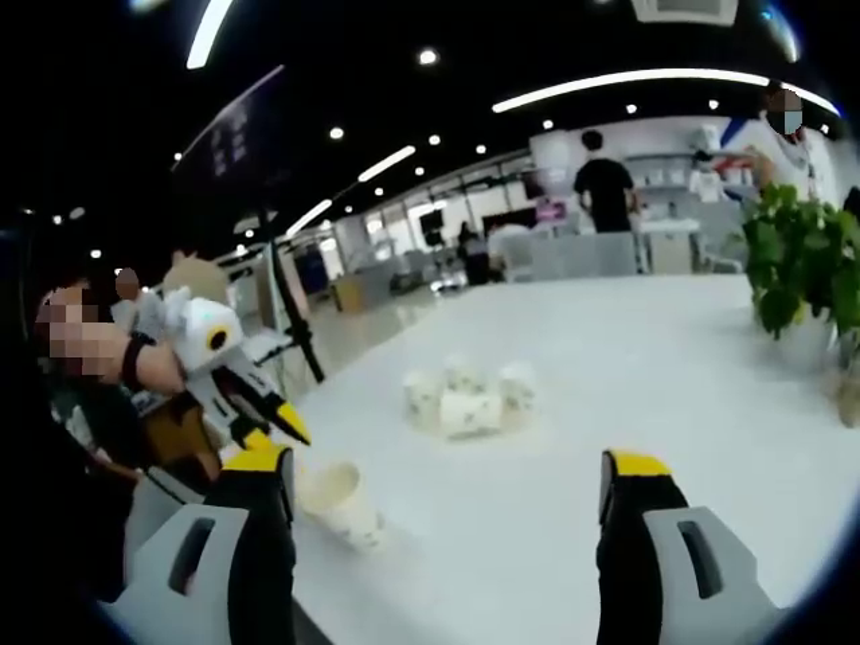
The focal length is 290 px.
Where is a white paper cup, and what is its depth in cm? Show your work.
Pixel: (464, 376)
Edge pixels: (444, 374), (481, 374)
Size in pixels = 481 - 444 = 37 px
True size ≈ 6.0 cm
Distance = focal length · true size / size in pixels = 290 · 6.0 / 37 = 47.0 cm
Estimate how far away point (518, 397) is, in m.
0.364
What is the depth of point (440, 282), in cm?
559.0
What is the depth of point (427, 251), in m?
5.644
